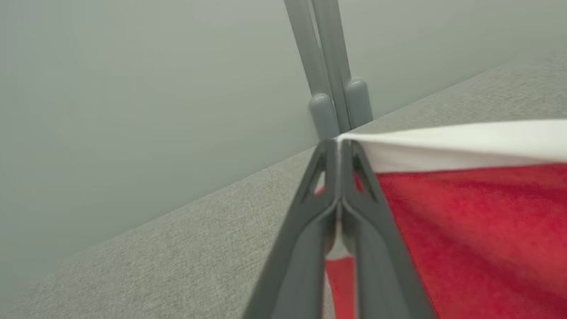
Which one's nearer, the surface at [232, 132] or the surface at [289, 3]?
Answer: surface at [289, 3]
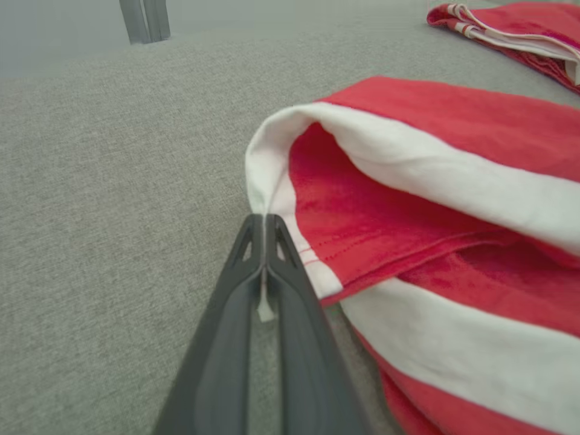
Which one's nearer, the surface at [191, 260] or the surface at [223, 48]?
Answer: surface at [191, 260]
